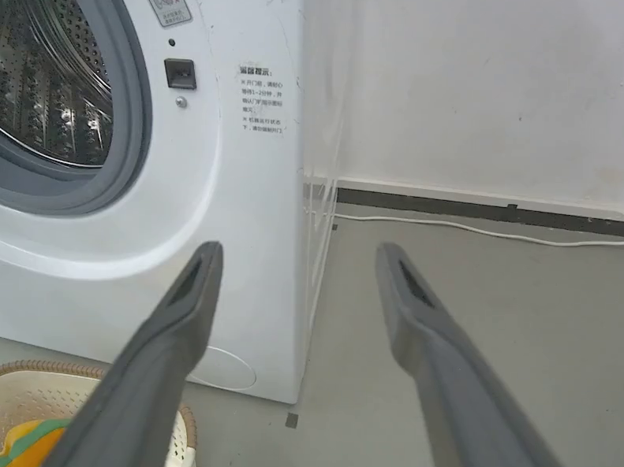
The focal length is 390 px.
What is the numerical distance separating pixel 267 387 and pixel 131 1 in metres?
0.48

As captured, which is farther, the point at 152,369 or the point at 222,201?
the point at 222,201

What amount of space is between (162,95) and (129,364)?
0.28m

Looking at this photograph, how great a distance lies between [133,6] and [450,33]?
616 mm

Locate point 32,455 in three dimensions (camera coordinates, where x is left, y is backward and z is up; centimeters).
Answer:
(33.4, -43.1, -26.7)

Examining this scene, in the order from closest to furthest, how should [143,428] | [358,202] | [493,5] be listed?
[143,428], [493,5], [358,202]

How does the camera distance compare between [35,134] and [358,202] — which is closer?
[35,134]

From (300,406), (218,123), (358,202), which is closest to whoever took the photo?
(218,123)

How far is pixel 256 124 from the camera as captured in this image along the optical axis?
0.927 feet

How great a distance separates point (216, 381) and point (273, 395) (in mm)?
86

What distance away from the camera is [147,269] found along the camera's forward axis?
41.2 cm

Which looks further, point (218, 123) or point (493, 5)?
point (493, 5)

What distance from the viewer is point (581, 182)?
0.84 meters

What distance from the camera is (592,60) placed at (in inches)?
27.54

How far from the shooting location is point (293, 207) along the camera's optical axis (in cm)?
32.6

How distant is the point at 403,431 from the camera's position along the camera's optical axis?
570 mm

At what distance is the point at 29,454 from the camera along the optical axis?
1.413 ft

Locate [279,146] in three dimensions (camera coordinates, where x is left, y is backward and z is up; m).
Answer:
(0.025, -0.292, 0.067)

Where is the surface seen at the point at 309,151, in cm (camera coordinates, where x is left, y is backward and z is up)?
(0.3, -32.6, 7.0)

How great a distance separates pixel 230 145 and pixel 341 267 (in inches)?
21.37

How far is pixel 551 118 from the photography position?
771 mm

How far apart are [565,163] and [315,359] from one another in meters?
0.66

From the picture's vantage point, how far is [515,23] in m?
0.68
